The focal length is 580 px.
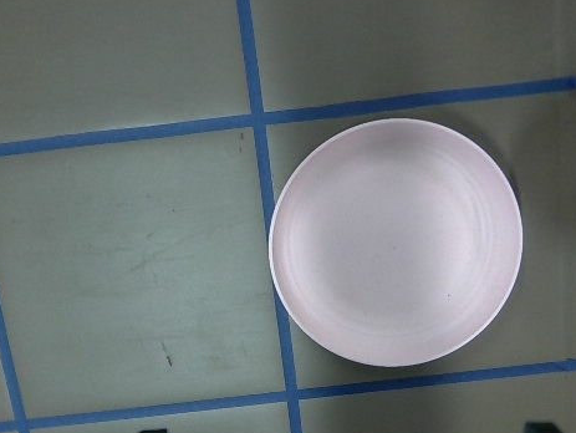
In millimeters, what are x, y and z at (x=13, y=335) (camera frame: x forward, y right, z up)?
(496, -236, -102)

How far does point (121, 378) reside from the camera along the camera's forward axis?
0.503 meters

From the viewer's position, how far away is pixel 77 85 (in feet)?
1.502

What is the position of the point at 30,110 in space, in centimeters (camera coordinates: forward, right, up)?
(46.2, -20.4, 8.4)

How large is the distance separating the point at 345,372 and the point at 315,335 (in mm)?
59

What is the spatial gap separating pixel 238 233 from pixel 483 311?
0.210 metres

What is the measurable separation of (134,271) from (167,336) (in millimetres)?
63

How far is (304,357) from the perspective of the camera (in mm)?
497

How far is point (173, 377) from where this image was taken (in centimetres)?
50.2

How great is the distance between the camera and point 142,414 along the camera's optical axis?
50.9 cm

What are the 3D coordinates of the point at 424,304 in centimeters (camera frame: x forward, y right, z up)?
(48.2, 11.6, -7.4)

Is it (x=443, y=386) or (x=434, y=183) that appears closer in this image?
(x=434, y=183)

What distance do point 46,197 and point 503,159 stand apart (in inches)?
14.66

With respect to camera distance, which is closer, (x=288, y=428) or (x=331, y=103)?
(x=331, y=103)

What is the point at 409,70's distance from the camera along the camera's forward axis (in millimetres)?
452

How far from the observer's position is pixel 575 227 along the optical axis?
472 millimetres

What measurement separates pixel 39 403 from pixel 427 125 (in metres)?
0.408

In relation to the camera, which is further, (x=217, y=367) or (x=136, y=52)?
(x=217, y=367)

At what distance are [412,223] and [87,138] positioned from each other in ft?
0.888

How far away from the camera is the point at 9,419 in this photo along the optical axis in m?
0.511

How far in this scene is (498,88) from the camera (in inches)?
17.84
